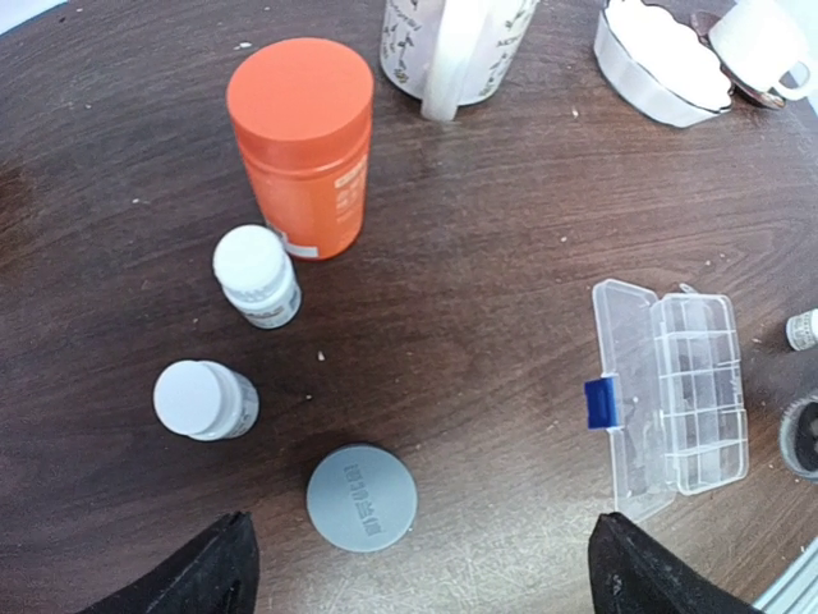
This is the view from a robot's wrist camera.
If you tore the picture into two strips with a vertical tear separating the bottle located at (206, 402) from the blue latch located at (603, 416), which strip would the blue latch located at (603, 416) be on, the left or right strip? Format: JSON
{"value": "right"}
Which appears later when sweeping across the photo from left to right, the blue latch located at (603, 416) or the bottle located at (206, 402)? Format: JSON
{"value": "the blue latch"}
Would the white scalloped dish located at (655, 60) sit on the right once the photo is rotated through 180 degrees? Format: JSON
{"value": "no"}
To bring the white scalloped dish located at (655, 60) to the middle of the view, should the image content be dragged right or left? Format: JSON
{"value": "left"}
